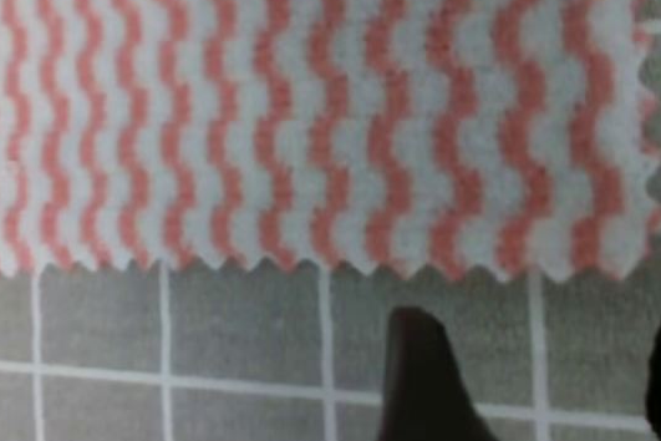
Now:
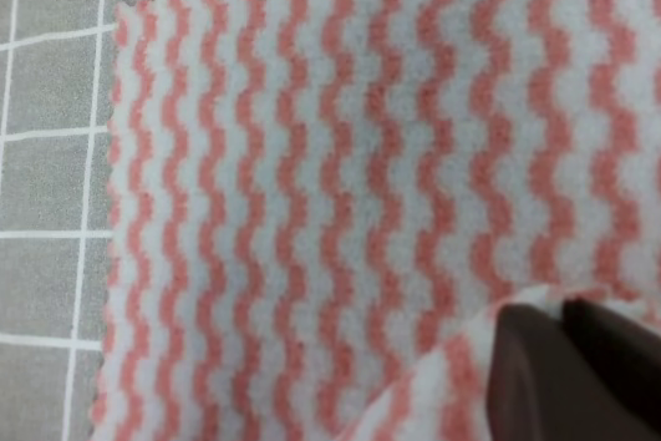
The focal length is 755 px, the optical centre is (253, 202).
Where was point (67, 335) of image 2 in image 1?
out of view
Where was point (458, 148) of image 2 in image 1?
out of view
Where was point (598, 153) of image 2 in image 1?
out of view
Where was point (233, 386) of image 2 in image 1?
out of view
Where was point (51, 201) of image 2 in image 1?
out of view
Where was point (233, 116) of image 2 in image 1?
out of view
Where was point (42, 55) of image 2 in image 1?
out of view
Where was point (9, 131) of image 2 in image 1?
out of view
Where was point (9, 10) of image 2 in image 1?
out of view
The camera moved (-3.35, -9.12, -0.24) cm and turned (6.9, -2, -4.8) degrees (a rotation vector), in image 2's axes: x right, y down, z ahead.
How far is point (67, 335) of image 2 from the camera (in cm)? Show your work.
In image 1: out of view, so can't triangulate
Estimated depth ≈ 26.6 cm
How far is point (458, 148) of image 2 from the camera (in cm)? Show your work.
In image 1: out of view, so can't triangulate
Estimated depth ≈ 20.1 cm
